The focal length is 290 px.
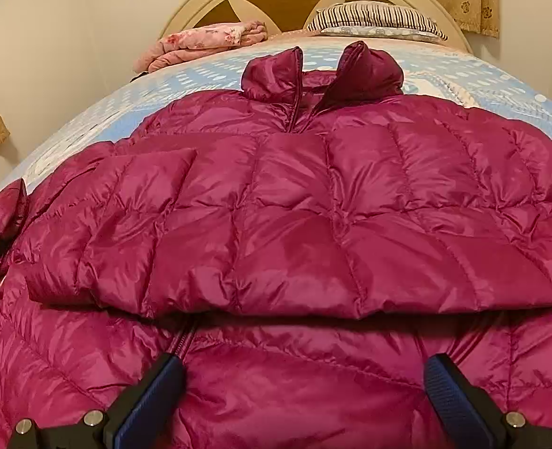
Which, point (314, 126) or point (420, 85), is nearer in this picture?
point (314, 126)

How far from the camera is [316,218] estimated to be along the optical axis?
13.5 cm

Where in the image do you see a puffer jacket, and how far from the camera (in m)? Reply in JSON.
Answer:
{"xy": [347, 230], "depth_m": 0.127}

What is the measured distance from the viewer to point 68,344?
0.339ft

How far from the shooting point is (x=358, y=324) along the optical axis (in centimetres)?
9.5

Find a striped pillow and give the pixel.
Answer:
(375,17)

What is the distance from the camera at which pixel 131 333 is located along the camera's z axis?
108 millimetres

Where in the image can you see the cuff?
[4,226]

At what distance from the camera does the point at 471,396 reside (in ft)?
0.192

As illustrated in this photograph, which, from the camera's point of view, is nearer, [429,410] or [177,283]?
[429,410]

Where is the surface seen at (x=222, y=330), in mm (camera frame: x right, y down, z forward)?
(-21, 40, 105)

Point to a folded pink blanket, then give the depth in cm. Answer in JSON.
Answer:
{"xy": [204, 43], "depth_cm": 104.0}

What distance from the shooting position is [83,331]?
0.109m

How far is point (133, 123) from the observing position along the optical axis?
431 millimetres

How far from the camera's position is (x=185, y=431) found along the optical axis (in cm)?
7.6

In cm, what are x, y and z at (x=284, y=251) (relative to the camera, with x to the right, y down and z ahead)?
(0.3, 1.1, 11.8)

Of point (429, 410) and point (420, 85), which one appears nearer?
point (429, 410)

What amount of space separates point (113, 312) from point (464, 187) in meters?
0.193

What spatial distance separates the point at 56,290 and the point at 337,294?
0.454 ft

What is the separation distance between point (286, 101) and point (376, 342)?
9.84 inches

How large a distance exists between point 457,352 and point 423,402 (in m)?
0.024
